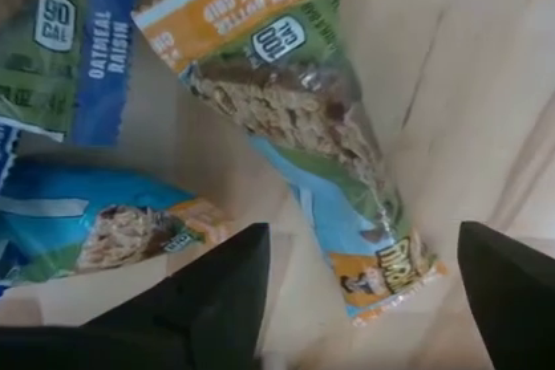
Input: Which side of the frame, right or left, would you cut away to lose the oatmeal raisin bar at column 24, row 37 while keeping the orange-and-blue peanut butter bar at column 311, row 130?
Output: Left
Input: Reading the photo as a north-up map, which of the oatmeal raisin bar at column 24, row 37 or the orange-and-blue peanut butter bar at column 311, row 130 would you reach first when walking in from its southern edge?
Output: The orange-and-blue peanut butter bar
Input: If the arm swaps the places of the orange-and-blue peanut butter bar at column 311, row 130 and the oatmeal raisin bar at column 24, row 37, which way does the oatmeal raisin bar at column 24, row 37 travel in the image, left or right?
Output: Right
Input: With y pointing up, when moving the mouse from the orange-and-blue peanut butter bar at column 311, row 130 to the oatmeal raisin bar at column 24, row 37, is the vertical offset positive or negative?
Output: Positive
